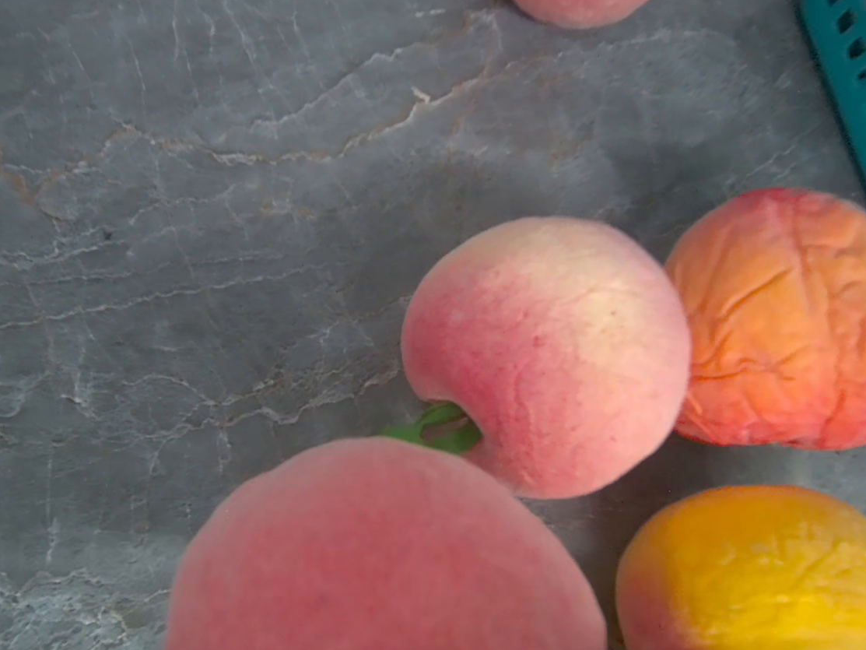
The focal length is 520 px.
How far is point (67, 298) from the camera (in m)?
0.165
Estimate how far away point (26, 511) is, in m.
0.158
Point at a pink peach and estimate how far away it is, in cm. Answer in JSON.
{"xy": [545, 328], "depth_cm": 11.5}
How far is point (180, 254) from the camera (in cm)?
17.1
